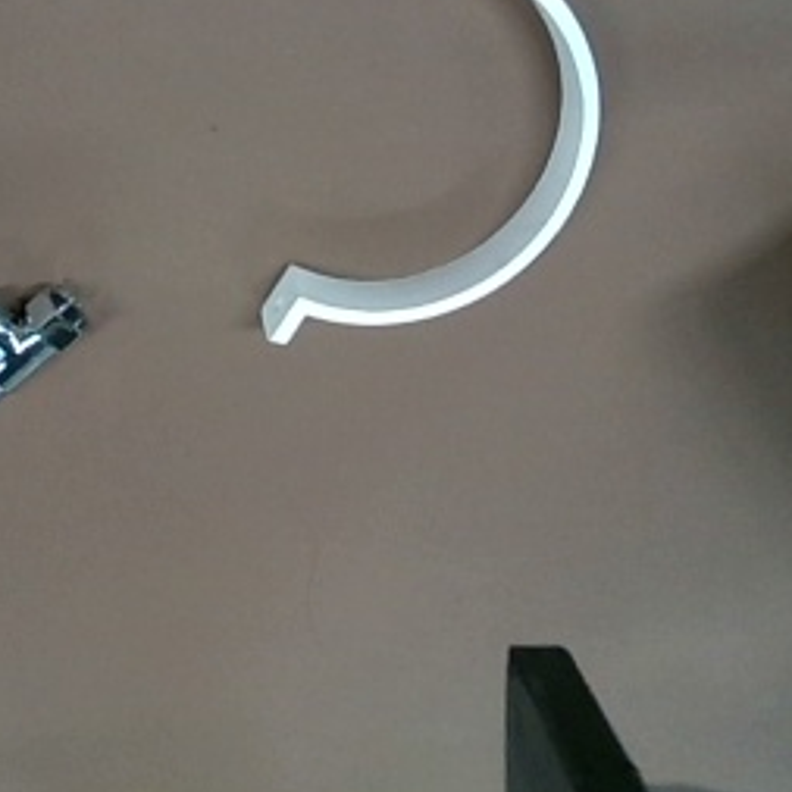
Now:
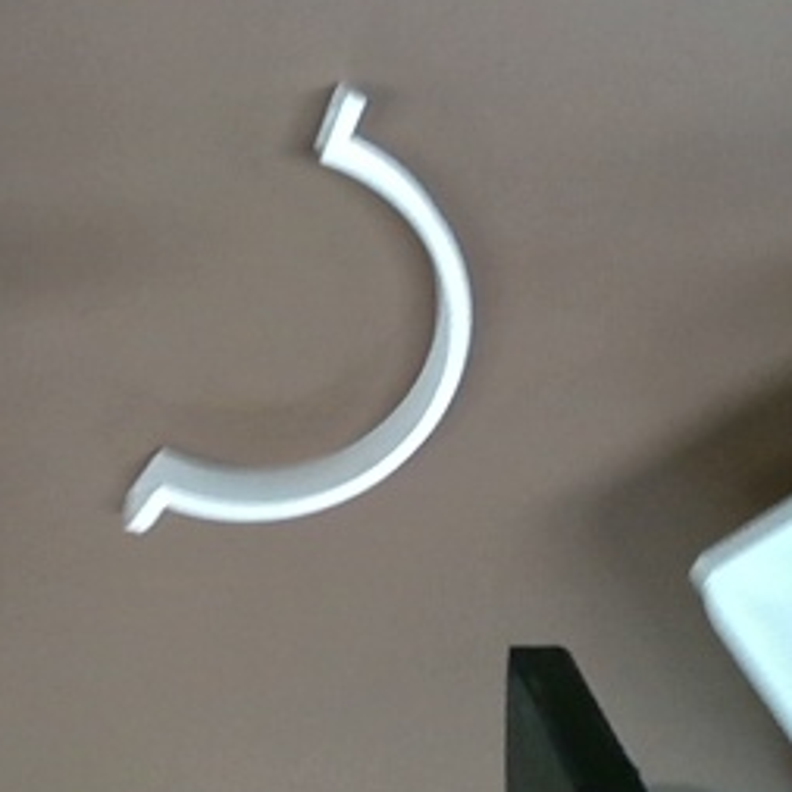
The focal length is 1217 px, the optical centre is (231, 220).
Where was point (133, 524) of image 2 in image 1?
[273, 336]
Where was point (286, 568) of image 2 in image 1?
[417, 371]
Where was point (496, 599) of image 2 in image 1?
[625, 380]
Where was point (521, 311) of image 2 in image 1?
[644, 99]
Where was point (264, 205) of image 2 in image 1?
[390, 6]
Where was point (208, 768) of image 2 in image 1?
[344, 570]
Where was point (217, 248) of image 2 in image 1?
[344, 54]
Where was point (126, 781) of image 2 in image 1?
[266, 588]
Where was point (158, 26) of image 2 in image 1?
out of view
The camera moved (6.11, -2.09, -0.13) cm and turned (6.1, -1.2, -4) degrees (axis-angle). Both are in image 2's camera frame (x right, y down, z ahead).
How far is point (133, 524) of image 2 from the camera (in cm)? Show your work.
Same point in image 1: (273, 336)
Lens distortion: small
Without the rotation = (273, 336) rotated by (-6.1, 1.2, 4) degrees = (287, 472)
Parallax in x = 287 - 133 = 154 px
Pixels from centre = 287 - 231 = 56 px
Depth = (focal length * move right - pixels from centre * move ahead) / parallax = (1217 * 6.11 - 56 * (-0.13)) / 154 = (7435.87 - (-7.28)) / 154 = 7443.15 / 154 = 48.3 cm
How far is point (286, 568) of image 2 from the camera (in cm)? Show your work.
Same point in image 1: (417, 371)
Lens distortion: small
Without the rotation = (417, 371) rotated by (-6.1, 1.2, 4) degrees = (431, 519)
Parallax in x = 431 - 286 = 145 px
Pixels from centre = 431 - 231 = 200 px
Depth = (focal length * move right - pixels from centre * move ahead) / parallax = (1217 * 6.11 - 200 * (-0.13)) / 145 = (7435.87 - (-26)) / 145 = 7461.87 / 145 = 51.5 cm
